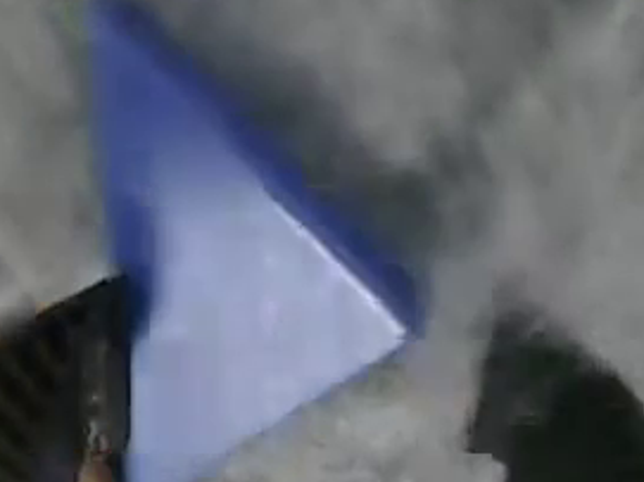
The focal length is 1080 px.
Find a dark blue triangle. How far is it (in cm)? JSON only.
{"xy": [224, 243], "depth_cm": 11.7}
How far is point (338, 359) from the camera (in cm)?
11.8
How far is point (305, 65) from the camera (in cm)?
11.9
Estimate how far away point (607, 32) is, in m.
0.114
